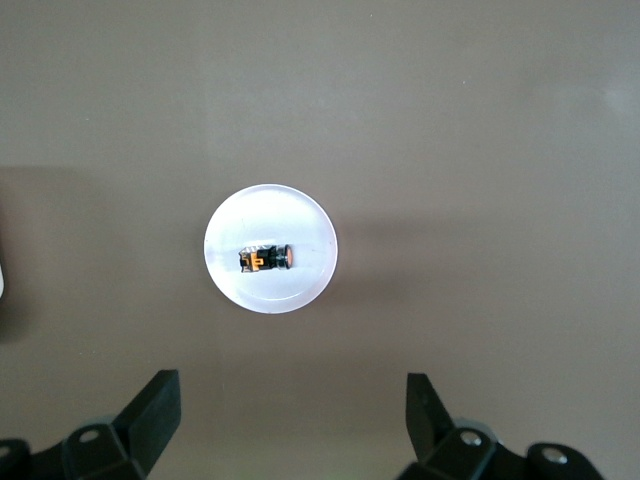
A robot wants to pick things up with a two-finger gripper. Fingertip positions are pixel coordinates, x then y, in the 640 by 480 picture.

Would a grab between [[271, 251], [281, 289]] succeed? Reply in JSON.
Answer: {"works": false, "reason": "finger_hits_object"}

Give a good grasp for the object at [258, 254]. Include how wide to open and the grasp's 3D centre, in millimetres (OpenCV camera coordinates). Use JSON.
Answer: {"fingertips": [[264, 238], [269, 272]], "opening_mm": 51, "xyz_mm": [-78, 20, 550]}

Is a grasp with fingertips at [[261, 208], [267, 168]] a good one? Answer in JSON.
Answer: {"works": true}

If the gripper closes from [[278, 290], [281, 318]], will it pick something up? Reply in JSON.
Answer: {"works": true}

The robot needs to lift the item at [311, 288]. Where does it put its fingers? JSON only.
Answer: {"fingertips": [[313, 269], [335, 280]]}

